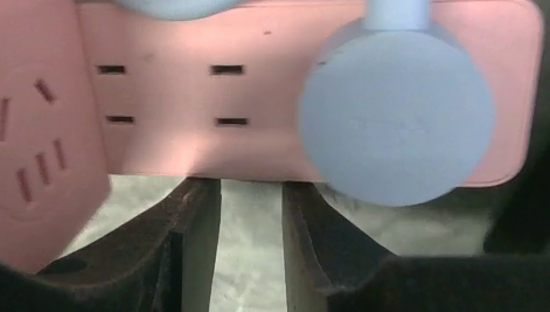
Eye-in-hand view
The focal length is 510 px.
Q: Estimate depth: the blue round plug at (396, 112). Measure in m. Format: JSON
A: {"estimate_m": 0.088}
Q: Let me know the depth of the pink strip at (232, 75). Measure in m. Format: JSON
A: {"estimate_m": 0.115}
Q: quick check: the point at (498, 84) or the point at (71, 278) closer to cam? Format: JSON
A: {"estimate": "point at (71, 278)"}
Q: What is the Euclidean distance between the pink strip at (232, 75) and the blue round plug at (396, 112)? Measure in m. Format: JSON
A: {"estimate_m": 0.042}
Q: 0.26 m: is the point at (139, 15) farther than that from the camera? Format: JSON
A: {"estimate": false}
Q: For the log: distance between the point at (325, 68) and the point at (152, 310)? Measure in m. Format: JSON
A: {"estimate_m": 0.048}
